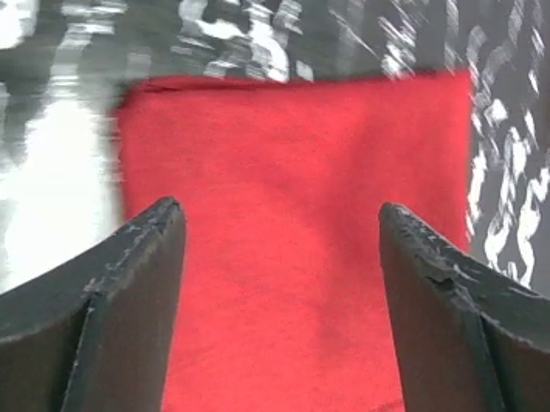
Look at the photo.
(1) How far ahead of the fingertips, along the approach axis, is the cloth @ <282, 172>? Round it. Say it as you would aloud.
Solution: Thirteen centimetres.
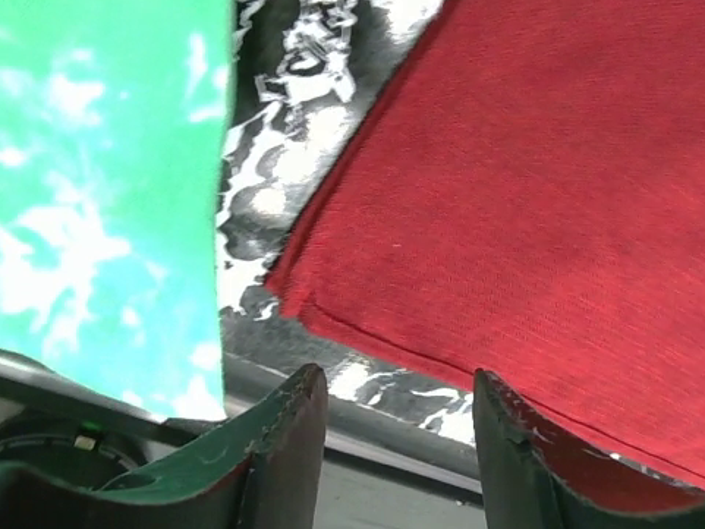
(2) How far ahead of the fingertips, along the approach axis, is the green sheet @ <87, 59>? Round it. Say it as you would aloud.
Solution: Five centimetres.
